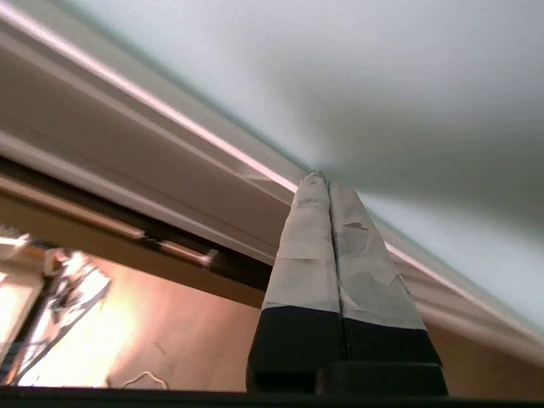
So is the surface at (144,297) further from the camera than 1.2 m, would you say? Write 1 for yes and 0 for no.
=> 1
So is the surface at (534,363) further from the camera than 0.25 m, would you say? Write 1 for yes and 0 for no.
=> 1
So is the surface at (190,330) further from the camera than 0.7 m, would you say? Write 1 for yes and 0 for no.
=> 1
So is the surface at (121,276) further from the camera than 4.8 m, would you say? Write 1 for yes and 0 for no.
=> 0
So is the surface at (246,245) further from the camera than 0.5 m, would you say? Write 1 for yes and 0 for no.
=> 1
